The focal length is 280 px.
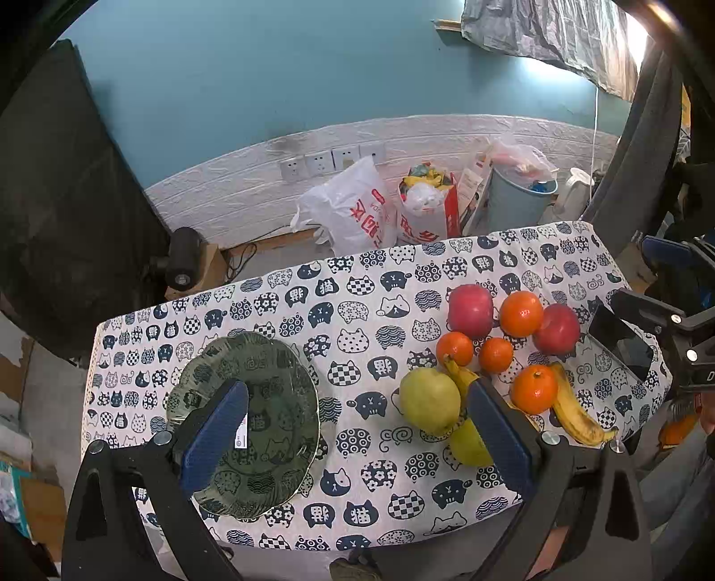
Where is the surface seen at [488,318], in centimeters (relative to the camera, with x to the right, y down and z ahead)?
(16.7, 2.2, 31.7)

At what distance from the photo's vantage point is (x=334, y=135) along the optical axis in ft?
2.356

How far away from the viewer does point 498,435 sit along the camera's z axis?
8.1 centimetres

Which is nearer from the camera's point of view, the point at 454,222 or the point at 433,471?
the point at 433,471

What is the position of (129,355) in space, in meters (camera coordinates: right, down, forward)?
(-0.457, 0.110, 0.407)

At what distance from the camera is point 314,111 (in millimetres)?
643

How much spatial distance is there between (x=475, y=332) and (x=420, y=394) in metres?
0.116

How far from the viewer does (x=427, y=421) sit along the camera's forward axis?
0.260 m

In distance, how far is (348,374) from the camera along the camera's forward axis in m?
0.334

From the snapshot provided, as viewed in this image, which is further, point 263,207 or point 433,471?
point 263,207

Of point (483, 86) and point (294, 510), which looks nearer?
point (294, 510)

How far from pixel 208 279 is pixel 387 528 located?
91.7cm

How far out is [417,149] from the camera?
0.783 m

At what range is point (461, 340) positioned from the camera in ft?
1.043

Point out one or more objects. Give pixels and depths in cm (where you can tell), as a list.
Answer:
- green glass plate (250, 358)
- cat-print tablecloth (358, 313): 38.3 cm

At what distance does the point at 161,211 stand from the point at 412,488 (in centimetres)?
109.7

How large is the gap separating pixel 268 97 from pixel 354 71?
24.8 cm

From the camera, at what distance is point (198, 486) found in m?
0.064
